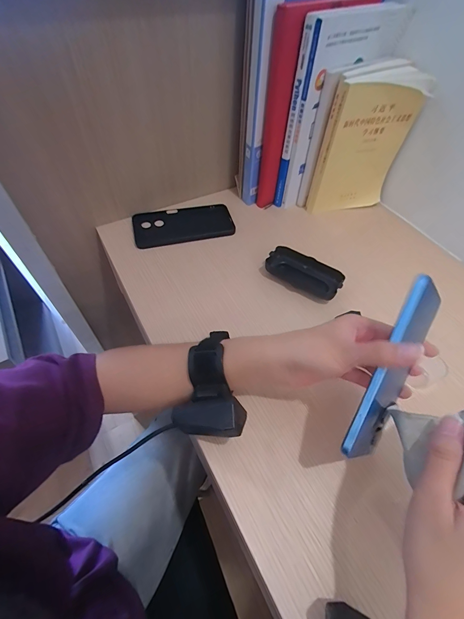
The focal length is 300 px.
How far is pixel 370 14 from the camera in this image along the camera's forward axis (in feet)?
1.275

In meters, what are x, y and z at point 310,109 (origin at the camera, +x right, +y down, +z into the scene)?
(0.114, -0.290, 0.436)

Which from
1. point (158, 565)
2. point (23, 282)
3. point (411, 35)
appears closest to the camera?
point (411, 35)

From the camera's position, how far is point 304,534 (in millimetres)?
276

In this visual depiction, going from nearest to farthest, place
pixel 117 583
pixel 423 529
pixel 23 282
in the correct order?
pixel 423 529
pixel 117 583
pixel 23 282

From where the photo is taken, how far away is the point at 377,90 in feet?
1.350

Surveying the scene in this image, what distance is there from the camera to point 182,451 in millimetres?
556

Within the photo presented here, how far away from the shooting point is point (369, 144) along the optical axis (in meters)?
0.477

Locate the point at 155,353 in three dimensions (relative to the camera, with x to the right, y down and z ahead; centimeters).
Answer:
(-8.0, 4.6, 31.5)

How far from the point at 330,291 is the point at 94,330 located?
479mm

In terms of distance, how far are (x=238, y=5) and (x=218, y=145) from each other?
6.71 inches

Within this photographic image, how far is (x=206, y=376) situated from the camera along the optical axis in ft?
0.984

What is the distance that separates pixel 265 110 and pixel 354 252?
258 mm

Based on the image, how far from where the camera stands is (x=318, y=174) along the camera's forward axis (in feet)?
1.648

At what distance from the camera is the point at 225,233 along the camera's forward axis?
1.661ft

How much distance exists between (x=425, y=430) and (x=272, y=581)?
7.22 inches

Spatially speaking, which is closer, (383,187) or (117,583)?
(117,583)

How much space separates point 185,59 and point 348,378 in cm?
46.2

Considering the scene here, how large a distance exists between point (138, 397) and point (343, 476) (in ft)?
0.729

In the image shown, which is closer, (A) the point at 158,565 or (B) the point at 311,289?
(B) the point at 311,289

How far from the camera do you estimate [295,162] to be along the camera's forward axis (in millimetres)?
497

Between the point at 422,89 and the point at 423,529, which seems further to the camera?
the point at 422,89

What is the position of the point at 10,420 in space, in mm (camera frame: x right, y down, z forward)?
(-182, 91, 247)
